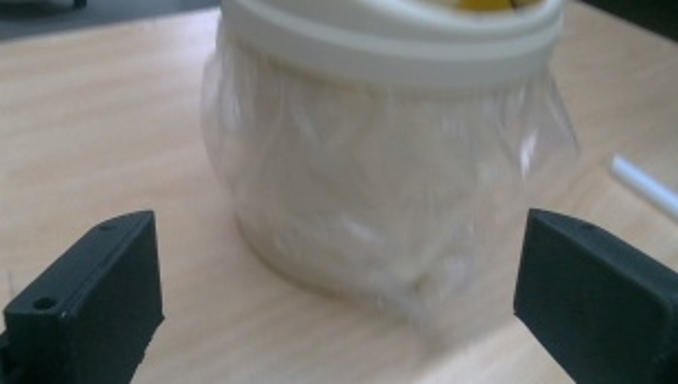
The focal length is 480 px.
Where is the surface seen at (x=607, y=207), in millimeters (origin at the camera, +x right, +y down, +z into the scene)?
(175, 11, 334)

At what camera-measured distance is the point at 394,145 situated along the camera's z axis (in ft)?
0.57

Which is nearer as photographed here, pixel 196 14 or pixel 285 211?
pixel 285 211

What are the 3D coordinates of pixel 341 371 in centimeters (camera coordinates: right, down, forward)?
(0.1, 8.1, 21.6)

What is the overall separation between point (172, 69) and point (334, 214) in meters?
0.26

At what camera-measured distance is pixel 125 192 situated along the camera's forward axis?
10.94 inches

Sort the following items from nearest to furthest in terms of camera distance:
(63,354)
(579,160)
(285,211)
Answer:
1. (63,354)
2. (285,211)
3. (579,160)

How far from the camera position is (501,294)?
0.867ft

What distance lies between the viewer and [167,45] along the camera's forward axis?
0.42m

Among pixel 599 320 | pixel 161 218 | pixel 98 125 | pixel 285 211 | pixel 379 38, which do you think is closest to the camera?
pixel 599 320

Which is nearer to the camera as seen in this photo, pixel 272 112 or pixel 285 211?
pixel 272 112

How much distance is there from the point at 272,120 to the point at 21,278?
0.16m

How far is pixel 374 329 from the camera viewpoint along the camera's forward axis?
23.5 cm

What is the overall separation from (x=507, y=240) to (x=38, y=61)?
1.235 ft

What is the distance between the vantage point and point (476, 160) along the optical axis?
0.599ft

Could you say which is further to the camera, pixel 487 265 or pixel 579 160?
pixel 579 160

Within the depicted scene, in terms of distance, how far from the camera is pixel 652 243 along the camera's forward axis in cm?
31.4

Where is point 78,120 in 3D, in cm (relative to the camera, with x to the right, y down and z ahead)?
(-18.2, -5.0, 32.1)

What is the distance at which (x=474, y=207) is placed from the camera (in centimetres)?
20.4

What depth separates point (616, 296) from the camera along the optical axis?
7.8 centimetres

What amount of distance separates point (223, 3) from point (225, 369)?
15.4 cm

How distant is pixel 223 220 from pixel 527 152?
163 mm

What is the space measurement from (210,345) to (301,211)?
0.08m
